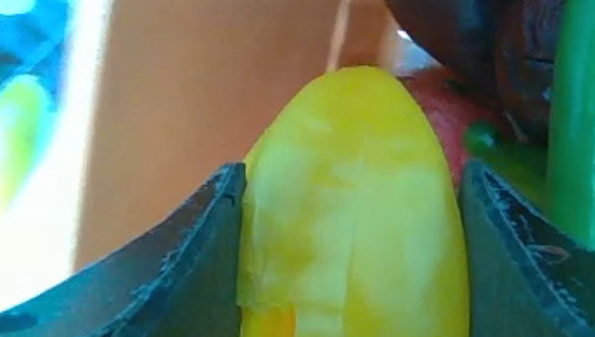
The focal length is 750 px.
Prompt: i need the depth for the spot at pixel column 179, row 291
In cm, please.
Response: Looks like 8.9cm.

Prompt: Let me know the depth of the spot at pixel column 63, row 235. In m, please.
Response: 0.154m, roughly.

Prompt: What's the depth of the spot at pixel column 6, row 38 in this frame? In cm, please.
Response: Its depth is about 26.5cm.

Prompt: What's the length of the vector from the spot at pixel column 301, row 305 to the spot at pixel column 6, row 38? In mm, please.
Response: 186mm or so.

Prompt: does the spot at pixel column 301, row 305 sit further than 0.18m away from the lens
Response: No.

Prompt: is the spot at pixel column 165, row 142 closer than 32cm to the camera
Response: Yes.

